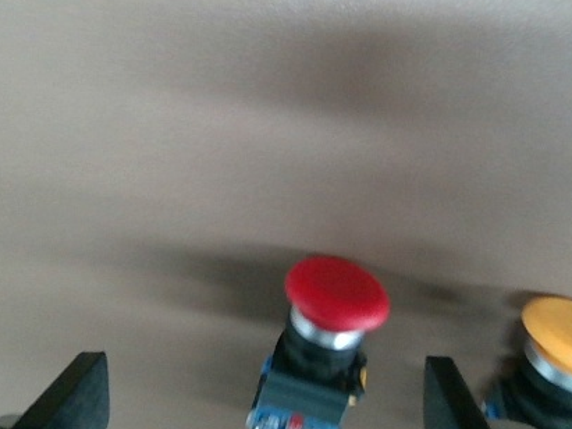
Tell me if the surface at (163,84) is nearer to the camera than 500 mm. Return a boolean.
Answer: true
Quick one: depth of the surface at (183,99)?
Answer: 200 mm
Find which of the surface at (109,248) and the surface at (503,61) lies farther from the camera.
Answer: the surface at (109,248)
